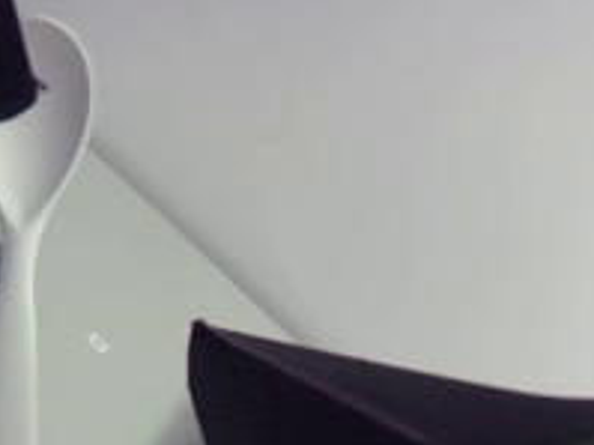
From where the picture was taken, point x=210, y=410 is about 4.3 in away.
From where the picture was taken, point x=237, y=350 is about 3.9 in away.
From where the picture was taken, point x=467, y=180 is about 28.0 in away.
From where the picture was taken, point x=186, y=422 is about 20.8 in away.
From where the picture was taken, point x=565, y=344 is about 28.9 in away.
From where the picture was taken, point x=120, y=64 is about 29.6 in away.
